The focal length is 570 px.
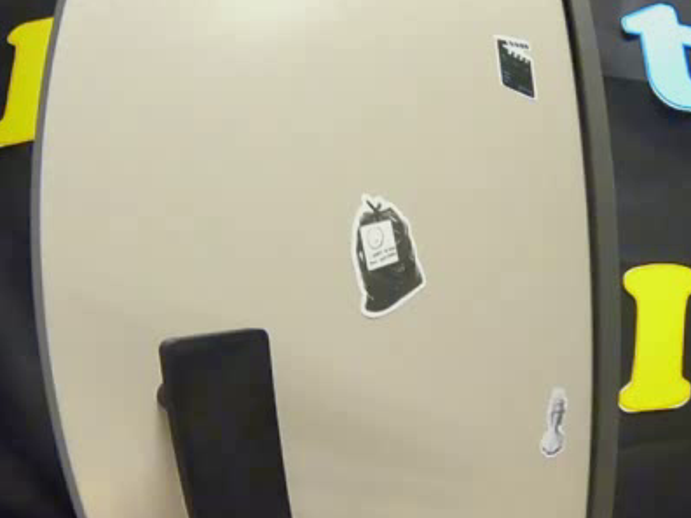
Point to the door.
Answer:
[330, 234]

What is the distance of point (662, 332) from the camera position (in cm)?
100.1

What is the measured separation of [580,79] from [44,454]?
1078 mm

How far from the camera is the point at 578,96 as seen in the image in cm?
42.0

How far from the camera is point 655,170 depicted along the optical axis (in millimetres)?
996

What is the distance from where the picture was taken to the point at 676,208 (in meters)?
0.994

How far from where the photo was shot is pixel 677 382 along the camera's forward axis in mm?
999

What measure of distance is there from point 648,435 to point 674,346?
0.223 meters

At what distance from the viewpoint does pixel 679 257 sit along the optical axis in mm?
995

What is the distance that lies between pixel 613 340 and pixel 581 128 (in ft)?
0.653

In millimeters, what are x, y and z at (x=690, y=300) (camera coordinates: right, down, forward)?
(686, 85, 995)

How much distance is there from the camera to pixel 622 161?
100.1 centimetres

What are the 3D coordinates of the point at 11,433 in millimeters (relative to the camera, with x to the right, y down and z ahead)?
(-654, 355, 914)

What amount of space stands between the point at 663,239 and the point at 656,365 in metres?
0.292

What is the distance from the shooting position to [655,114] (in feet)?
3.263
